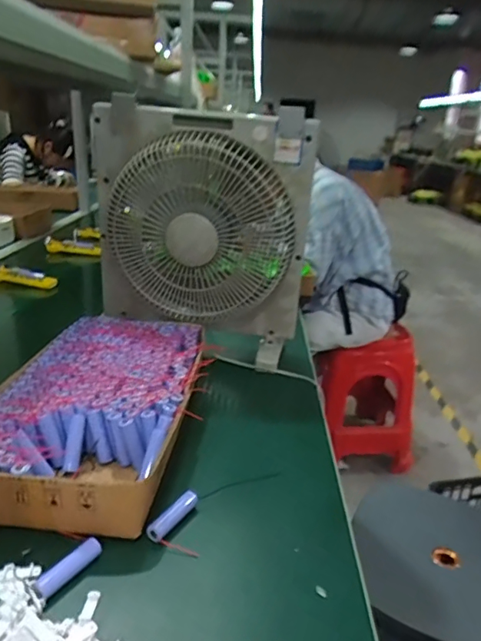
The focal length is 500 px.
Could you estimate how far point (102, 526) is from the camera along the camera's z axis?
0.50 meters

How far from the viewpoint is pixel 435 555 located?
855 millimetres

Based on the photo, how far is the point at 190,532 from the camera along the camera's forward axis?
1.724 feet

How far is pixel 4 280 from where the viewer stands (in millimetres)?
1281

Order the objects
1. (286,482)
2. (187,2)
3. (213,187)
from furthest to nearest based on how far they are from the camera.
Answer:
(187,2) > (213,187) > (286,482)

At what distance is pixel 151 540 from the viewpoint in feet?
1.66

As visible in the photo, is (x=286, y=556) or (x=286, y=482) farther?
(x=286, y=482)

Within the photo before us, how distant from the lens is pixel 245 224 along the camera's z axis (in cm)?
83.2

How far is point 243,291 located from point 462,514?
57.6 centimetres

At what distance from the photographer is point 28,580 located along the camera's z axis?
452 millimetres

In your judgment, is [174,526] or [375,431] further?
[375,431]

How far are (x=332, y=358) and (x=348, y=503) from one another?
50.4 centimetres

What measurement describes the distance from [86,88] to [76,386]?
1.69 m

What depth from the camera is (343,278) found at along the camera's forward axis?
1.65 metres

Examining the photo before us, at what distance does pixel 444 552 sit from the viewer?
0.86 metres

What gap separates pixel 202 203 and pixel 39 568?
0.56 metres

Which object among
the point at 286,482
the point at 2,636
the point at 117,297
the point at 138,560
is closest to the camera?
the point at 2,636

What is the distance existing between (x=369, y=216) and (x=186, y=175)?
0.98 meters

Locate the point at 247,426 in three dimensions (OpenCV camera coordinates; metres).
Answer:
(0.009, 0.148, 0.695)

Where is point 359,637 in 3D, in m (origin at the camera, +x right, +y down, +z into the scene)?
(0.103, 0.273, 0.429)

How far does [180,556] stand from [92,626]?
0.11 metres

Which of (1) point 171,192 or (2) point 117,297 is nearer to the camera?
(1) point 171,192

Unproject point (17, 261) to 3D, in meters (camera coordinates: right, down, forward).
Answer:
(-0.684, -0.180, 1.530)
